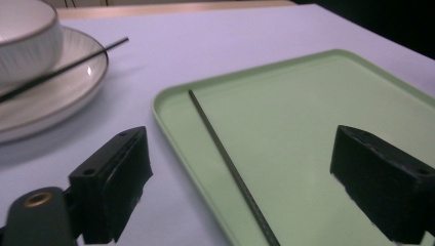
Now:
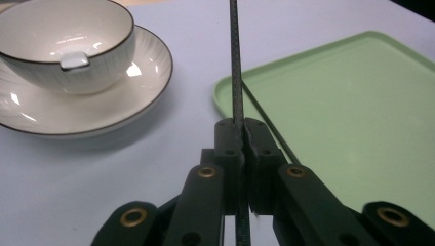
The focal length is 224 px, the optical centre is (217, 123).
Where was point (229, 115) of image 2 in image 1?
[168, 128]
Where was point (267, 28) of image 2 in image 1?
[231, 43]
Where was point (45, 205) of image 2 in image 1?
out of view
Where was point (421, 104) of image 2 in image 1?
[390, 121]
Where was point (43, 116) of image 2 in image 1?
out of view
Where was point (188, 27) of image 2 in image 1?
[144, 38]
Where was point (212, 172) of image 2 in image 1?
on the gripper
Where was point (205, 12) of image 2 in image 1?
[167, 26]
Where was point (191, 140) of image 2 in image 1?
hidden
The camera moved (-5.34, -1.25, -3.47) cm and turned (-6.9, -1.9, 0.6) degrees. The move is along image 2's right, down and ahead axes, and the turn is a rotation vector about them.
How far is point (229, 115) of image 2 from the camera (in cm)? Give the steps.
In image 1: (168, 128)
Lens distortion: small
Corrected for the turn = (168, 128) rotated by (6.9, 1.9, -0.6) degrees = (175, 101)
Disparity in x = 175 − 229 = -54 px
Pixels from centre = 175 − 217 = -42 px
Depth = (focal length × move right − pixels from centre × move ahead) / disparity = (224 × (-5.34) − (-42) × (-3.47)) / (-54) = (-1196.16 − 145.74) / (-54) = -1341.9 / (-54) = 24.9 cm
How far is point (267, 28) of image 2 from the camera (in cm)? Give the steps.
In image 1: (231, 43)
Lens distortion: small
Corrected for the turn = (231, 43) rotated by (6.9, 1.9, -0.6) degrees = (238, 11)
Disparity in x = 238 − 267 = -29 px
Pixels from centre = 238 − 217 = 21 px
Depth = (focal length × move right − pixels from centre × move ahead) / disparity = (224 × (-5.34) − 21 × (-3.47)) / (-29) = (-1196.16 − (-72.87)) / (-29) = -1123.29 / (-29) = 38.7 cm
